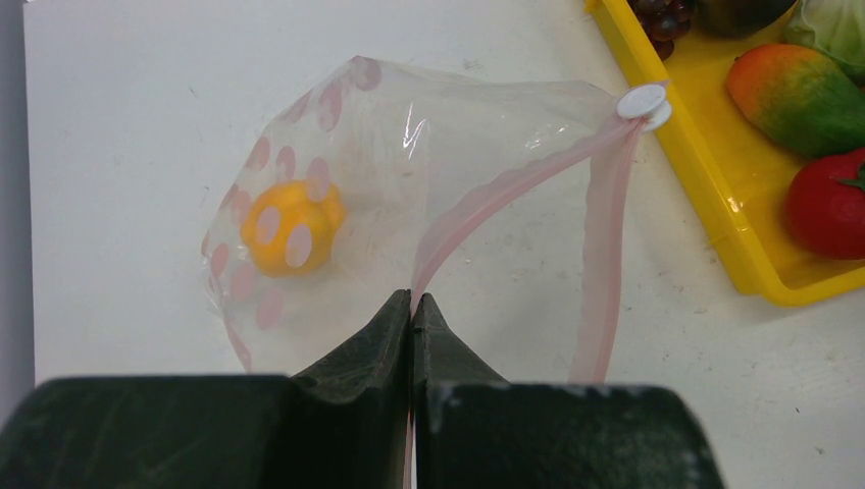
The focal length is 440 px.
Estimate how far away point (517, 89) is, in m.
0.420
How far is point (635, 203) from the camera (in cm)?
38.4
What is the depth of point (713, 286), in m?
0.360
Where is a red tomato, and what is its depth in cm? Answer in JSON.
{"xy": [824, 209], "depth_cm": 30.8}
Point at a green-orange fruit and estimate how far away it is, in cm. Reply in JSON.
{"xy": [797, 97], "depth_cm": 33.3}
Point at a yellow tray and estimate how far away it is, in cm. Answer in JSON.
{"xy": [722, 191], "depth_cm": 31.6}
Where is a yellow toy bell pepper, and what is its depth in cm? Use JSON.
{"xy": [290, 228], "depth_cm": 39.2}
